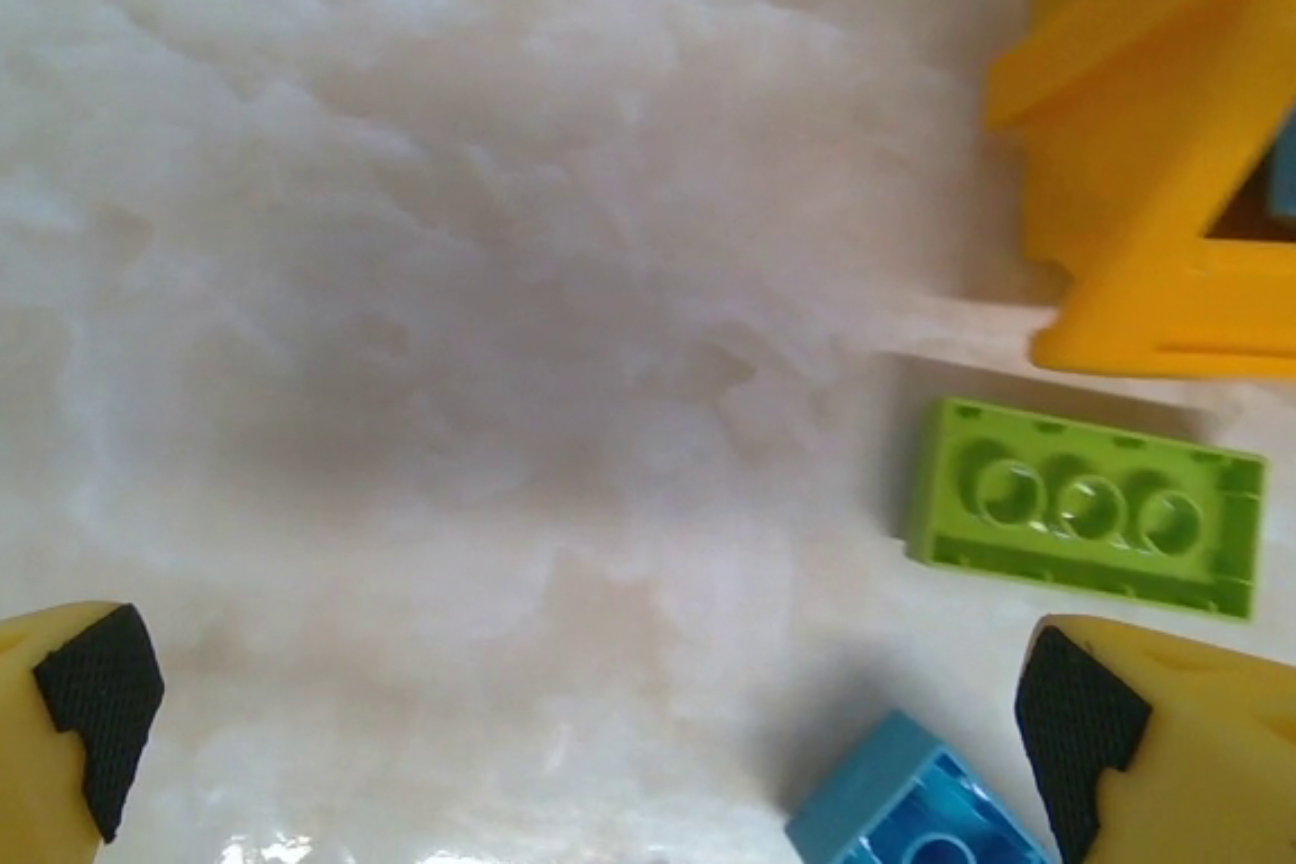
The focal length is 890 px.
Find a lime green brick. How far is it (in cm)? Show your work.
Pixel: (1033, 498)
Endpoints: (921, 477), (1256, 536)
Apparent span = √((1256 - 921)² + (536 - 477)²) = 340 px
Actual span ≈ 6.5 cm
Depth = focal length × actual span / apparent span = 890 × 6.5 / 340 = 17.0 cm
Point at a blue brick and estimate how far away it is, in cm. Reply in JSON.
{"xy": [903, 802], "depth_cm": 15.2}
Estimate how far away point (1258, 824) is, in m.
0.063
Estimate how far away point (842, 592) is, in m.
0.172
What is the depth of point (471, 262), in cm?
17.6
